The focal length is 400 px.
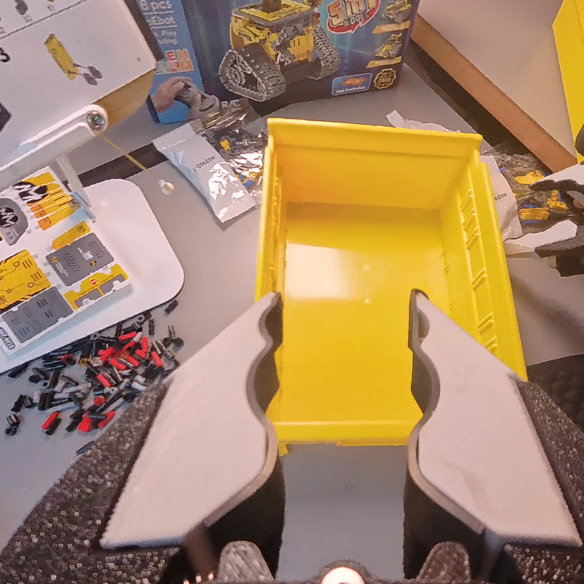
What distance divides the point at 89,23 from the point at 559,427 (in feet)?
1.178

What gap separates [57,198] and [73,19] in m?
0.231

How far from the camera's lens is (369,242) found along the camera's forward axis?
0.462m

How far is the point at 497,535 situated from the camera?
54 mm

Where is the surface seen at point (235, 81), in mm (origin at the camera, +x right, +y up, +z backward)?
(-56, 239, -516)

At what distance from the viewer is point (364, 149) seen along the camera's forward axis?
42.0cm

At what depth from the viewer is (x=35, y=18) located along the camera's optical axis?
29.3 cm

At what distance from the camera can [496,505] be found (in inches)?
2.31

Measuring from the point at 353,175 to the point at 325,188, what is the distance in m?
0.036

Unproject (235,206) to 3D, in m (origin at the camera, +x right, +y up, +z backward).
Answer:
(-0.056, 0.091, -0.483)

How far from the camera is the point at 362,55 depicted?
51.9 cm

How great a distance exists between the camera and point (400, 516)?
0.329m

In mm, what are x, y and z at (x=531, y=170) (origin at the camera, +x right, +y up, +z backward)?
(301, 149, -477)

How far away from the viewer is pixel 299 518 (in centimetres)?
33.4

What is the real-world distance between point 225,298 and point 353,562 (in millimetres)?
283

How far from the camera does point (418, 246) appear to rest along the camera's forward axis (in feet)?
1.502
